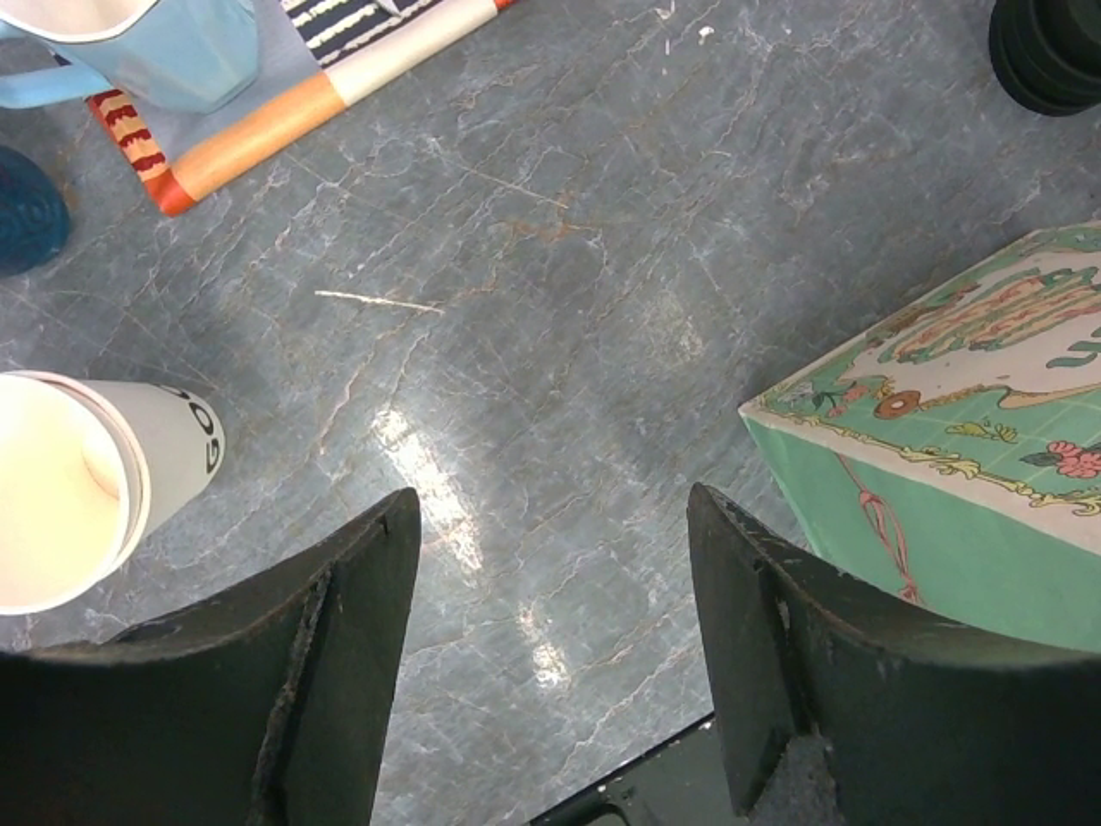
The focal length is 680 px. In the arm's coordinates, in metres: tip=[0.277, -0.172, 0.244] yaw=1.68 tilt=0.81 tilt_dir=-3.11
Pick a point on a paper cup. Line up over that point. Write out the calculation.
Paper cup: pixel (43, 546)
Spot straight below the gripper: (526, 417)
Error right in the image ≈ -0.182 m
Error up in the image ≈ -0.035 m
Image right, in the arm's axes = (cos(yaw), sin(yaw)) = (cos(1.68), sin(1.68)) = (-0.109, 0.994)
Image up, in the arm's axes = (-sin(yaw), cos(yaw)) = (-0.994, -0.109)
Move = error right · image right + error up · image up = -0.182 · (-0.109, 0.994) + (-0.035) · (-0.994, -0.109) = (0.055, -0.177) m
Target = tip + move = (0.277, -0.172) + (0.055, -0.177) = (0.332, -0.349) m
Length of the move = √(0.055² + (-0.177)²) = 0.185 m
Lined up to begin with (within 0.02 m)? 0.185 ≥ 0.02, so no
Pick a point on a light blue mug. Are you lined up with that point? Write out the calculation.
Light blue mug: pixel (181, 55)
Spot straight below the gripper: (526, 417)
Error right in the image ≈ -0.141 m
Error up in the image ≈ 0.157 m
Image right, in the arm's axes = (cos(yaw), sin(yaw)) = (cos(1.68), sin(1.68)) = (-0.109, 0.994)
Image up, in the arm's axes = (-sin(yaw), cos(yaw)) = (-0.994, -0.109)
Move = error right · image right + error up · image up = -0.141 · (-0.109, 0.994) + 0.157 · (-0.994, -0.109) = (-0.141, -0.157) m
Target = tip + move = (0.277, -0.172) + (-0.141, -0.157) = (0.136, -0.329) m
Length of the move = √((-0.141)² + (-0.157)²) = 0.211 m
Lined up (within 0.02 m)? 0.211 ≥ 0.02, so no
